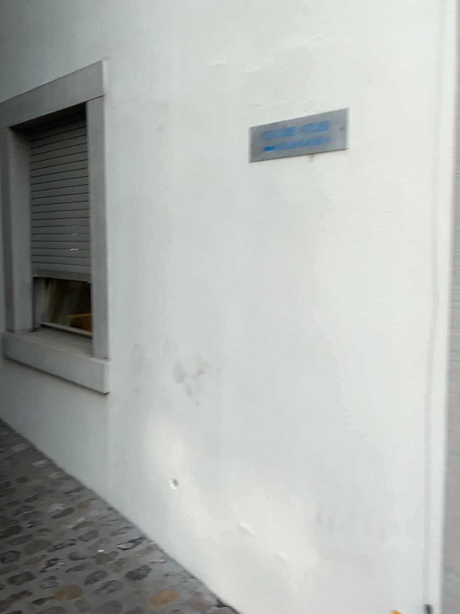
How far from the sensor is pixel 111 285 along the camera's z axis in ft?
8.71

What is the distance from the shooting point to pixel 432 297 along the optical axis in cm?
149

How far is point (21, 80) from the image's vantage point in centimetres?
324

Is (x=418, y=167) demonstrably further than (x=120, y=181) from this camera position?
No

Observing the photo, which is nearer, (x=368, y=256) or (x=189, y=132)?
(x=368, y=256)

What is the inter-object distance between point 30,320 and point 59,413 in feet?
2.33

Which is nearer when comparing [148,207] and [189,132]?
[189,132]

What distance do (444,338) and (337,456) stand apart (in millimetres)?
505

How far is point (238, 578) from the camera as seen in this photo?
2163 millimetres

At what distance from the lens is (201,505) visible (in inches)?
90.8

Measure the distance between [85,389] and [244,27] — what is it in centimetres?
177

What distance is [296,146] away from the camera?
1.80 metres

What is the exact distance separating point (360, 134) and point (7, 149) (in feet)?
8.40

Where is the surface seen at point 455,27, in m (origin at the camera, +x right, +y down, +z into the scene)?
(0.52, -0.64, 1.38)

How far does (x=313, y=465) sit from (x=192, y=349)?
66 centimetres

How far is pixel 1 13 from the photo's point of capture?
3418 mm

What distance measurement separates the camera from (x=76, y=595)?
7.31 ft

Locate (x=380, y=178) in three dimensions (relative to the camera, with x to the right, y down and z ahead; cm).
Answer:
(39, -33, 158)

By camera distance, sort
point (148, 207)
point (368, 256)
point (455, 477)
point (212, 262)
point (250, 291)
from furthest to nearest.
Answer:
point (148, 207)
point (212, 262)
point (250, 291)
point (368, 256)
point (455, 477)

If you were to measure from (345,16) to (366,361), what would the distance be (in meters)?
0.92

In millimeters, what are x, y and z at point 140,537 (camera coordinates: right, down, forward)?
(-369, 948, 2571)

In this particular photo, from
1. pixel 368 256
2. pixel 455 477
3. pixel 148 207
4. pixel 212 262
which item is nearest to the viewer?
pixel 455 477

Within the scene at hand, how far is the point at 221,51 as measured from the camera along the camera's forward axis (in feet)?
6.63
